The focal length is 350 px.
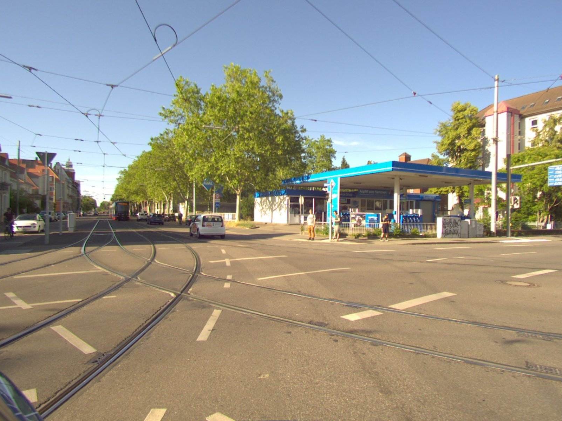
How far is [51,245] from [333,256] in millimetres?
12035

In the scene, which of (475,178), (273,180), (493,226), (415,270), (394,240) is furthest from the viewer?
(273,180)

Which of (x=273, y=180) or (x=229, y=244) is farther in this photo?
(x=273, y=180)

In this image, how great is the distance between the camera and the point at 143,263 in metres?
9.86

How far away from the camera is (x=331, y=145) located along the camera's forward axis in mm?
79228

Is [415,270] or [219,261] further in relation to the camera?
[219,261]

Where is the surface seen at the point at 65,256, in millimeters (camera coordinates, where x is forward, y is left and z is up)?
(11251, 6923, -1430)

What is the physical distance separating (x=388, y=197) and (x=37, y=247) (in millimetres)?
40292

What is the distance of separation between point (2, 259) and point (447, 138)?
60.6 m

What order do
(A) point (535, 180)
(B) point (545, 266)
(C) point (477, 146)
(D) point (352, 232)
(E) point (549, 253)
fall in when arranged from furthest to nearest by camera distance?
(C) point (477, 146) > (A) point (535, 180) > (D) point (352, 232) > (E) point (549, 253) > (B) point (545, 266)

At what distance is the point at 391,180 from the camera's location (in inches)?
1316

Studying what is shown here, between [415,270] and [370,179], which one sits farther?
[370,179]

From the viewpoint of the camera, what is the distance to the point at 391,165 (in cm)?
2508

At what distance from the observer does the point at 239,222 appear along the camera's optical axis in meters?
39.1

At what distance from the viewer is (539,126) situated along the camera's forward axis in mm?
54139

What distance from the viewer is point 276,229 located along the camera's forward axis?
3306 cm

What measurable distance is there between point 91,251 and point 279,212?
29285 mm

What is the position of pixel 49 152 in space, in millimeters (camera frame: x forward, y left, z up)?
(16858, 11158, 2734)

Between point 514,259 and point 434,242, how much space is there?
28.7 ft

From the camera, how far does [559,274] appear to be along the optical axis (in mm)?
8472

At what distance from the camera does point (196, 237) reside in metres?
20.6

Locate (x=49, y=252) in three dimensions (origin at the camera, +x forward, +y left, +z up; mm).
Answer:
(12384, 8189, -1425)

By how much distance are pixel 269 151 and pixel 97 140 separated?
16128 mm
